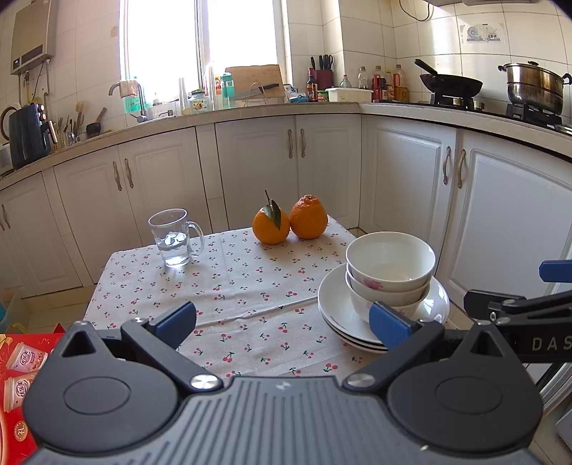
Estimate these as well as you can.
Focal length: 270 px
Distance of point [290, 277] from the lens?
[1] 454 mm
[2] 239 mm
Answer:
1
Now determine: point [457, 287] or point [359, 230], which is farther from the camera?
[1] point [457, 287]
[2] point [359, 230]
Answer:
2
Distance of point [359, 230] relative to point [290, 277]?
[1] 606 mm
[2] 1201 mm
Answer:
2
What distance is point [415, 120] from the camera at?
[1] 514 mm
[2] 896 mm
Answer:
2
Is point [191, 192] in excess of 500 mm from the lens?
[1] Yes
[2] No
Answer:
1
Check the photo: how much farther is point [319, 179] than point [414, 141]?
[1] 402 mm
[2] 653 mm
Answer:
1
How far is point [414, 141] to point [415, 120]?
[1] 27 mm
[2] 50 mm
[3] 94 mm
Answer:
3
